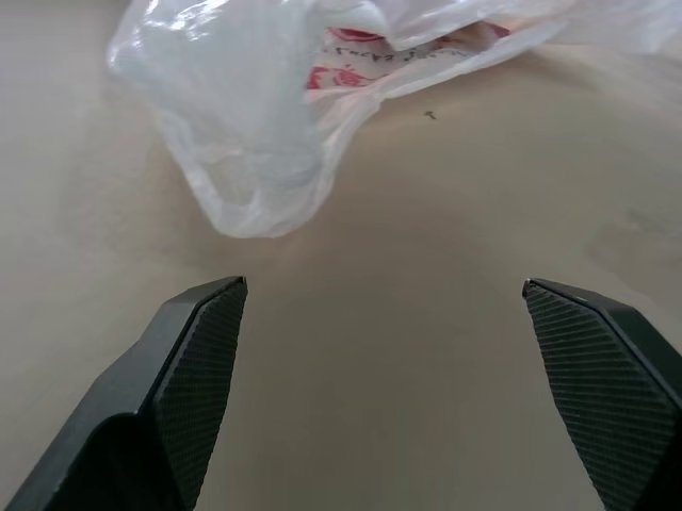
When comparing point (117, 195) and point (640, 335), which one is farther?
point (117, 195)

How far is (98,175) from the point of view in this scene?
0.470 ft

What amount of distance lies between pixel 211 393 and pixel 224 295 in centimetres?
1.9

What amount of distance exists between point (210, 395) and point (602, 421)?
7.0 centimetres

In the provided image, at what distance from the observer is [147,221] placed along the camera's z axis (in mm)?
134

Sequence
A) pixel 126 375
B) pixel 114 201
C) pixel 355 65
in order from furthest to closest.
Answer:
pixel 355 65, pixel 114 201, pixel 126 375

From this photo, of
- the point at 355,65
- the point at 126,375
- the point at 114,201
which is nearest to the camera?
the point at 126,375

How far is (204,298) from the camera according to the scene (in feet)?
0.258

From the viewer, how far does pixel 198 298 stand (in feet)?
0.258

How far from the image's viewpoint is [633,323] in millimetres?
70

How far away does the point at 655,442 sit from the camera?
0.199 ft

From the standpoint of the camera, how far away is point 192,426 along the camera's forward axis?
0.070 metres

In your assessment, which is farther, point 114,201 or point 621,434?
point 114,201

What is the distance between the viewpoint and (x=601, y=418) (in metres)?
0.072

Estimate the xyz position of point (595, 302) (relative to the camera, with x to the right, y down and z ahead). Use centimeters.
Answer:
(4.7, 0.9, 7.7)

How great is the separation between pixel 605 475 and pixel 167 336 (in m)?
0.078

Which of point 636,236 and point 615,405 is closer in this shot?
point 615,405

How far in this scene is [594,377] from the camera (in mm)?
74

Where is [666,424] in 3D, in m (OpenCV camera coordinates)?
(0.045, 0.023, 0.057)

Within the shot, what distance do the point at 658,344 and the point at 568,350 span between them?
0.020 metres

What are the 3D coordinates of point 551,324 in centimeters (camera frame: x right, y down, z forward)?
(4.8, 1.5, 9.5)
